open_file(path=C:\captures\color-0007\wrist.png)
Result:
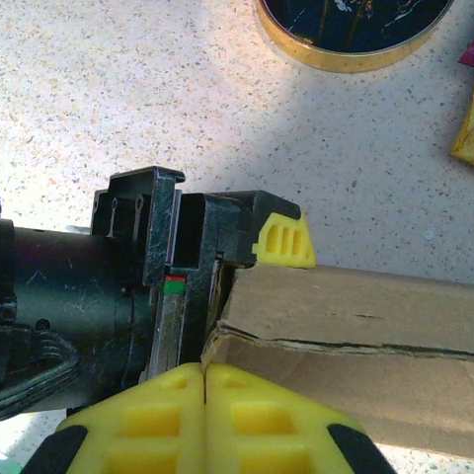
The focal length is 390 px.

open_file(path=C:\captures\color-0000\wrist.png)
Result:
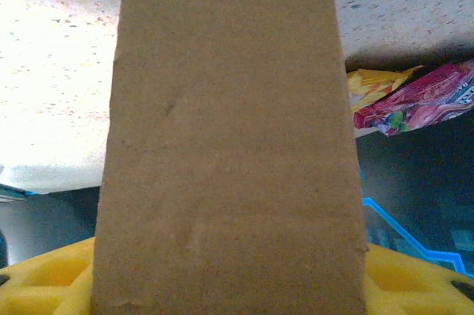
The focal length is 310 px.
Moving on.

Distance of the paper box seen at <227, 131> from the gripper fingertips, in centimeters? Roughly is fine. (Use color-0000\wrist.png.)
5 cm

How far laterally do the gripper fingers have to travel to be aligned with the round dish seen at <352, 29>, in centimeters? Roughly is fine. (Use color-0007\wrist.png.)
Right: 11 cm

